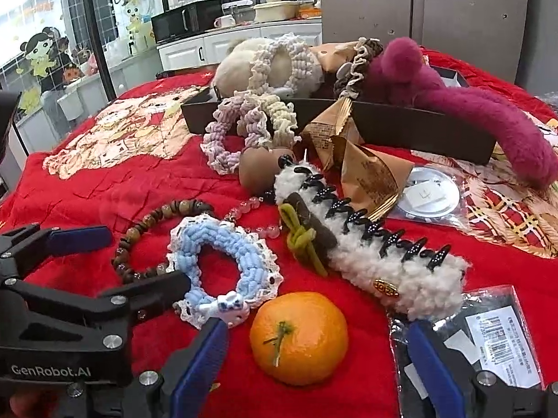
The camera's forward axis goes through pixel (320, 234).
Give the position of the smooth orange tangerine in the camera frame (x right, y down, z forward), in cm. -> (-0.6, 3.3, 9.7)
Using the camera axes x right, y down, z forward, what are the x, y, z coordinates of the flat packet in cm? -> (8.7, 4.5, 10.6)
